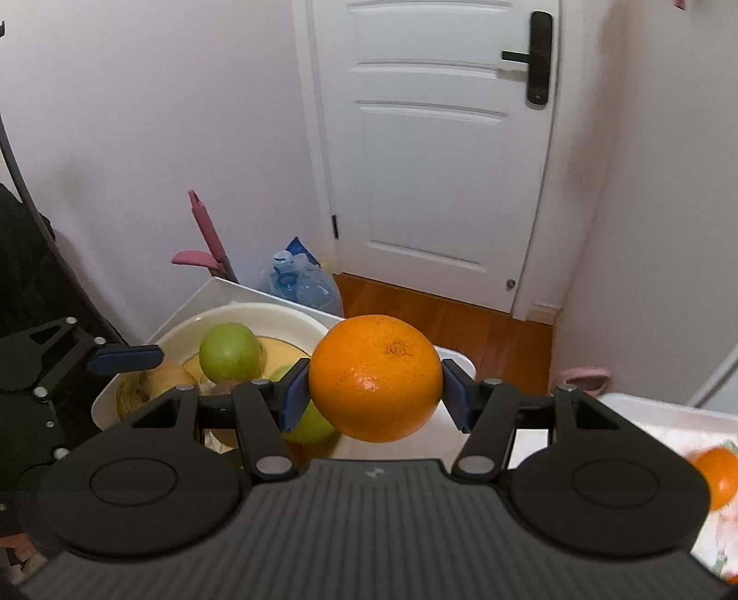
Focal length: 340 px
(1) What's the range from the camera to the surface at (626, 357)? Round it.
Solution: about 0.51 m
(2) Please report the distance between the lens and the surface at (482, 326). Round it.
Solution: about 1.32 m
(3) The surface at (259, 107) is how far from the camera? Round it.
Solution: about 0.91 m
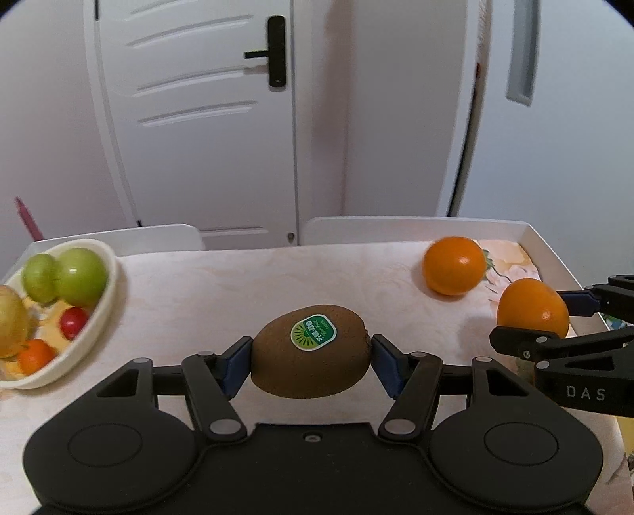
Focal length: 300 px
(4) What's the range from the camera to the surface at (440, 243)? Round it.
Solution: about 0.25 m
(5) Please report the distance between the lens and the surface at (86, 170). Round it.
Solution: about 0.86 m
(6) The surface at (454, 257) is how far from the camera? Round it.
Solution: about 0.23 m
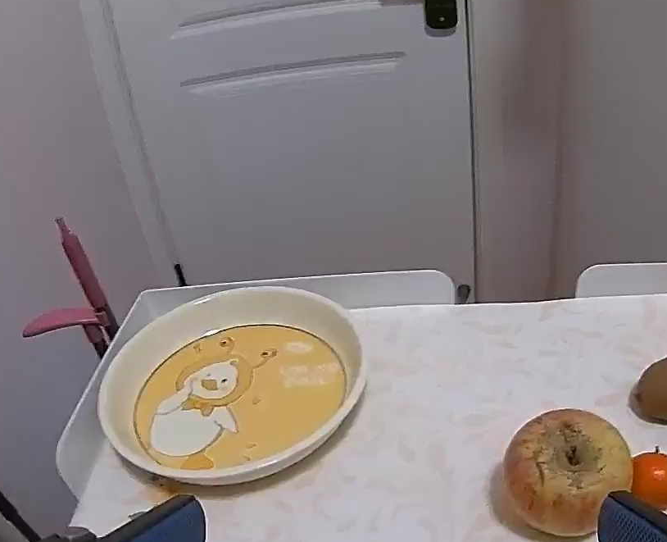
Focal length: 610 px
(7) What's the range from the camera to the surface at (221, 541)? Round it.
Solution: about 0.35 m
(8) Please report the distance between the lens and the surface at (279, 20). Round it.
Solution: about 1.23 m
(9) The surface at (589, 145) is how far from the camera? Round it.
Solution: about 1.05 m
